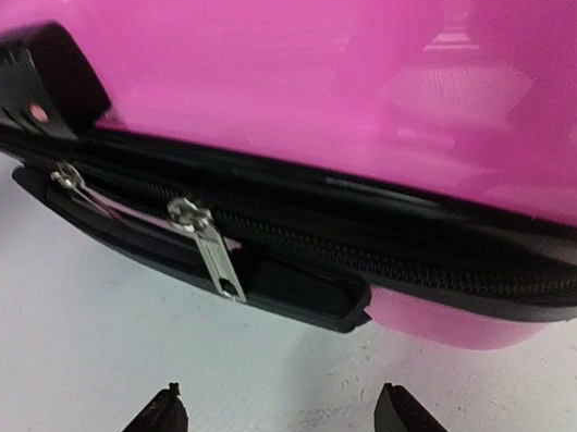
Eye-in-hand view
Between the point at (91, 150) and the point at (486, 424), the one more in the foreground is the point at (91, 150).
The distance from the camera to the point at (273, 269) is 11.3 cm.
The distance of the point at (56, 384) from the point at (450, 175) is about 27.1 cm.
The depth of the point at (320, 66) is 6.1 cm.
Relative to the camera, the point at (449, 272) sits at a depth of 7.6 cm.
In this image, the depth of the point at (56, 384) is roughly 20.9 cm.
Measured from the camera, the point at (450, 175) is 6.6 cm away.
